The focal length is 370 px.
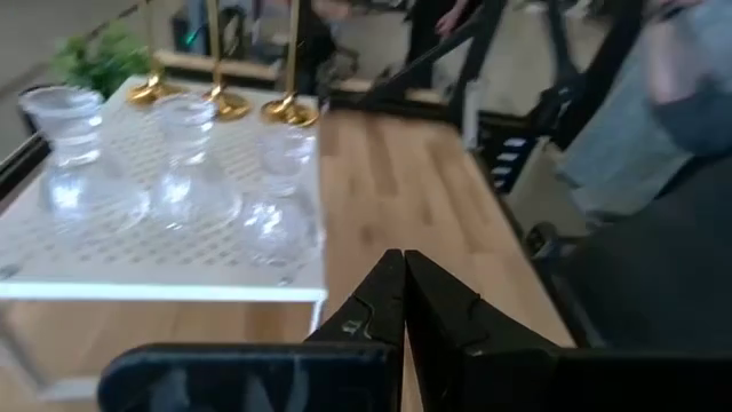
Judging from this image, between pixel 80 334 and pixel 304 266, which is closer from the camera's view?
pixel 304 266

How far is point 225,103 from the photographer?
43.3 cm

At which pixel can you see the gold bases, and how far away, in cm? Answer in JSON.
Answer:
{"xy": [223, 105], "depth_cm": 42.8}

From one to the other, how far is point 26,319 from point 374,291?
1.513 feet

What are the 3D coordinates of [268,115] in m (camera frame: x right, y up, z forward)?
(-0.121, 0.114, 0.445)

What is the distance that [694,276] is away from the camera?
611mm

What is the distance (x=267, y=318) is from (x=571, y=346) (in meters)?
0.372

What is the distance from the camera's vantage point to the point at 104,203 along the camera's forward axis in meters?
0.290

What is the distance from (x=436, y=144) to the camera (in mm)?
787

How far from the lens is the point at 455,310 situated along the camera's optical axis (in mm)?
69

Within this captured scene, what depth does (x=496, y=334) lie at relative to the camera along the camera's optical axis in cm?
6.1

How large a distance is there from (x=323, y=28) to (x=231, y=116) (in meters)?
0.400

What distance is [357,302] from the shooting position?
73mm

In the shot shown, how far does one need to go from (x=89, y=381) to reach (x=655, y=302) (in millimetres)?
814

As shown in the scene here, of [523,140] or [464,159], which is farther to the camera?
[523,140]

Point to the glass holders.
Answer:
(196, 182)

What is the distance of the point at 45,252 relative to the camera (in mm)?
250

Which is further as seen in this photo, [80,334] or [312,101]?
[312,101]

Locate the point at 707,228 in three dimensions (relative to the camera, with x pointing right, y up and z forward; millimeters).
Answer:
(580, -32, 628)
